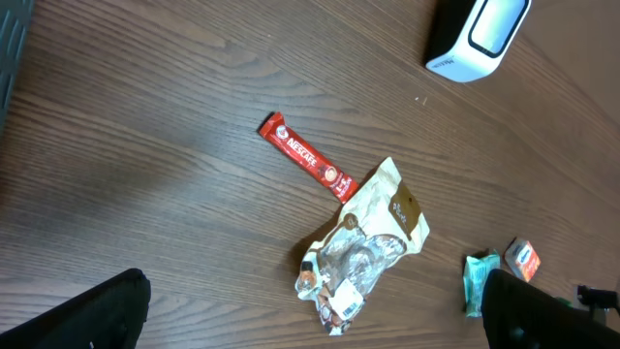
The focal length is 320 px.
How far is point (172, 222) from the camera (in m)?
0.337
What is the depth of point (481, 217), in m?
0.563
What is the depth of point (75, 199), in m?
0.296
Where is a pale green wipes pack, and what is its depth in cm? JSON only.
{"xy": [479, 267], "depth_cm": 55.9}
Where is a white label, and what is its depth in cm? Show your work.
Position in the image: (347, 300)
Opposite edges: (335, 311), (356, 289)
Size in the image = sqrt((356 - 335)^2 + (311 - 289)^2) = 30 px
Real size ≈ 3.9 cm
Depth = focal length * real size / size in the image = 320 * 3.9 / 30 = 41.6 cm
